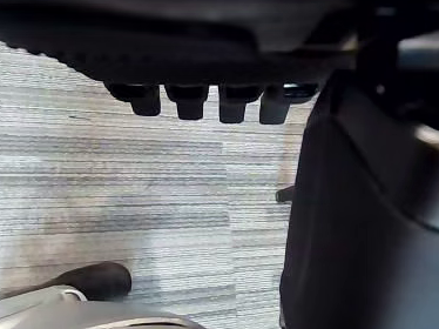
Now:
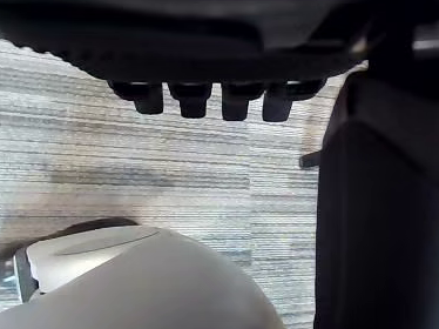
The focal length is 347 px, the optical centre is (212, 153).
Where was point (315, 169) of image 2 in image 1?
[290, 202]
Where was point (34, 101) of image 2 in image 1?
[27, 162]
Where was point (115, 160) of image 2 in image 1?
[102, 209]
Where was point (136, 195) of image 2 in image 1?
[123, 240]
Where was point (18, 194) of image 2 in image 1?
[14, 247]
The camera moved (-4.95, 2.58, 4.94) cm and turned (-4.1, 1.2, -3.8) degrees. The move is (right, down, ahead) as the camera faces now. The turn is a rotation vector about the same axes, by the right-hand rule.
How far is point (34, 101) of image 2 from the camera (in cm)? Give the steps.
In image 1: (27, 162)
Lens distortion: small
With the camera's turn undone = (27, 162) rotated by (4.1, -1.2, 3.8) degrees = (18, 124)
Parallax in y = 124 - 101 = 23 px
Pixels from centre = 124 - 153 = -29 px
Depth = (focal length × move down - pixels from centre × move ahead) / parallax = (347 × 2.58 - (-29) × 4.94) / 23 = (895.26 - (-143.26)) / 23 = 1038.52 / 23 = 45.2 cm
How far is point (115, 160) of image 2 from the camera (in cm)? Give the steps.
In image 1: (102, 209)
Lens distortion: small
With the camera's turn undone = (102, 209) rotated by (4.1, -1.2, 3.8) degrees = (92, 176)
Parallax in x = 92 - 115 = -23 px
Pixels from centre = 92 - 212 = -120 px
Depth = (focal length × move right - pixels from centre × move ahead) / parallax = (347 × (-4.95) - (-120) × 4.94) / (-23) = (-1717.65 - (-592.8)) / (-23) = -1124.85 / (-23) = 48.9 cm
